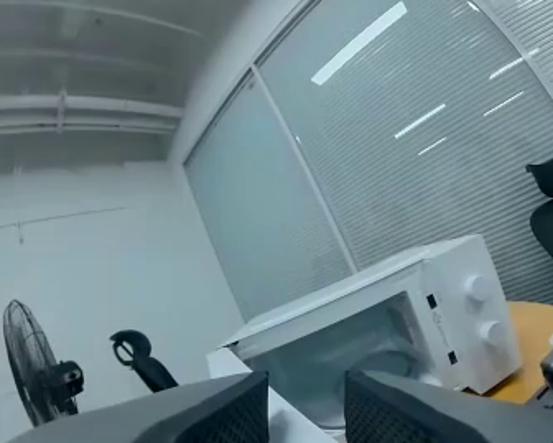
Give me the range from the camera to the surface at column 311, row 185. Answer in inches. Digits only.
50
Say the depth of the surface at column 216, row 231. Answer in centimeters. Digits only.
188
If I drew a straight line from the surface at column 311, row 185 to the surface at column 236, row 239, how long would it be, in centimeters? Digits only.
73
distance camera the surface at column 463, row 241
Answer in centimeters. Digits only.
31
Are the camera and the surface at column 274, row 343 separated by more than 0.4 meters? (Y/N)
N
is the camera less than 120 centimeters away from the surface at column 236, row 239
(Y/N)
N
